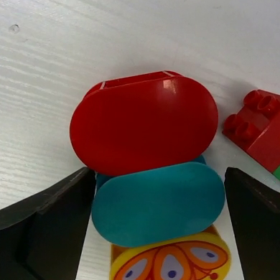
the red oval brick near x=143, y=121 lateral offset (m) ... left: 0.006
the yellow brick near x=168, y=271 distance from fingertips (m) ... 0.049
